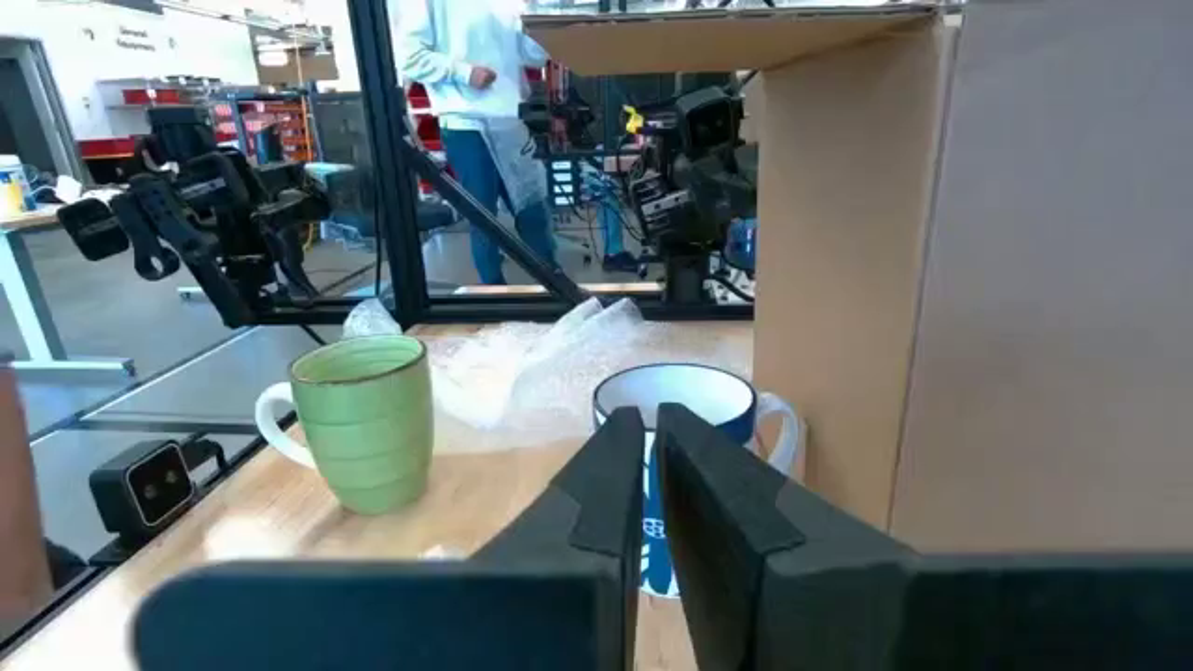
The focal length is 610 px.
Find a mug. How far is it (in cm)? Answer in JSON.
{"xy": [358, 388], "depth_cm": 37.2}
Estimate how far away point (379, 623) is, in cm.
3.4
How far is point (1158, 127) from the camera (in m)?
0.18
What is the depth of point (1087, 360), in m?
0.21
